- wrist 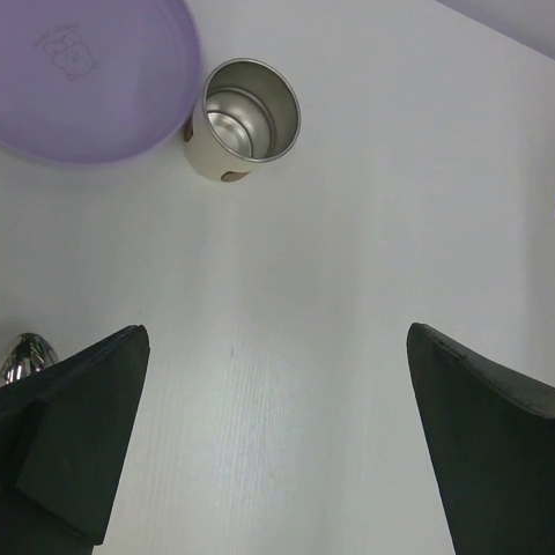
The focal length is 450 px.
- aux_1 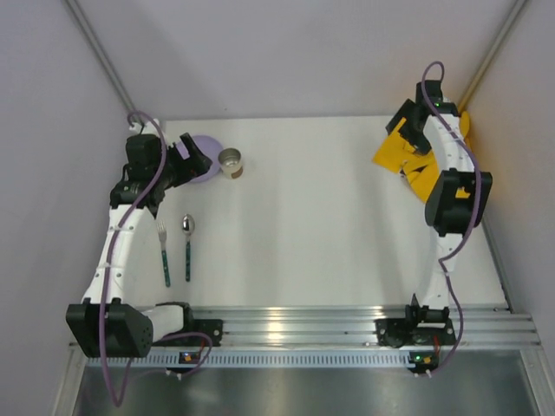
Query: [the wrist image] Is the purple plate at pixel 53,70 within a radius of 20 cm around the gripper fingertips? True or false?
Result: false
